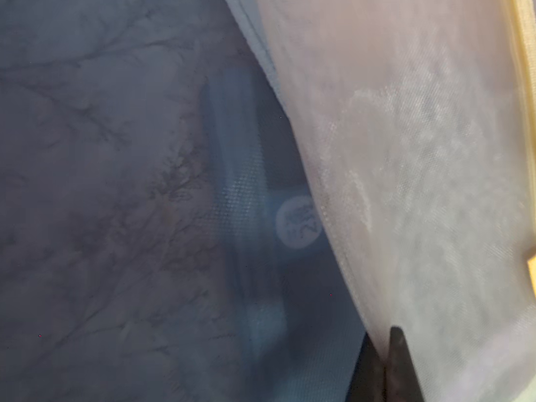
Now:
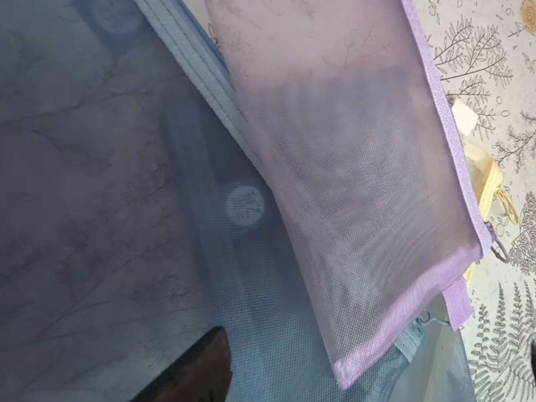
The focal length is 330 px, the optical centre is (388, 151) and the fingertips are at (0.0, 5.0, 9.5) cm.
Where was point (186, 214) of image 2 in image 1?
[224, 217]
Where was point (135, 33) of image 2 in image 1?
out of view
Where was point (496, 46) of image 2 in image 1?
out of view
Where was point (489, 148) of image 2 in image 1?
out of view
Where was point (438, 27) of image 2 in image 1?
out of view
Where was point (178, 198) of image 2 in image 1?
[216, 194]
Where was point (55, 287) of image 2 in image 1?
[51, 303]
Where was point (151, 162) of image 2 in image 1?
[185, 142]
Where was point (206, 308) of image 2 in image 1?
[242, 339]
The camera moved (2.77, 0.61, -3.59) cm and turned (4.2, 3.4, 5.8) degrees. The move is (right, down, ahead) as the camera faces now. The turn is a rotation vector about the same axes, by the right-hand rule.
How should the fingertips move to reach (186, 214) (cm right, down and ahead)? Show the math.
In image 1: (224, 217)
Lens distortion: small
With the camera's turn undone = (224, 217) rotated by (-4.2, -3.4, -5.8) degrees = (205, 263)
Parallax in y = 263 - 214 = 49 px
Pixels from centre = 263 - 151 = 112 px
Depth = (focal length * move down - pixels from centre * move ahead) / parallax = (330 * 0.61 - 112 * (-3.59)) / 49 = (201.3 - (-402.08)) / 49 = 603.38 / 49 = 12.3 cm
Right of the camera ≈ -7.5 cm
Down from the camera ≈ 2.2 cm
From the fingertips = (right, down, depth) - fingertips = (-7.5, 2.2, 12.3) - (0.0, 5.0, 9.5) = (-7.5, -2.8, 2.8) cm
Between the fingers? no
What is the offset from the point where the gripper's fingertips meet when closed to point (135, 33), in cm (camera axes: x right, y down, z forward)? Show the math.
In image 1: out of view, so can't triangulate
Depth ≈ 12.4 cm
Right of the camera ≈ -9.5 cm
Down from the camera ≈ -4.2 cm
From the fingertips = (right, down, depth) - fingertips = (-9.5, -4.2, 12.4) - (0.0, 5.0, 9.5) = (-9.5, -9.2, 2.9) cm
Between the fingers? no
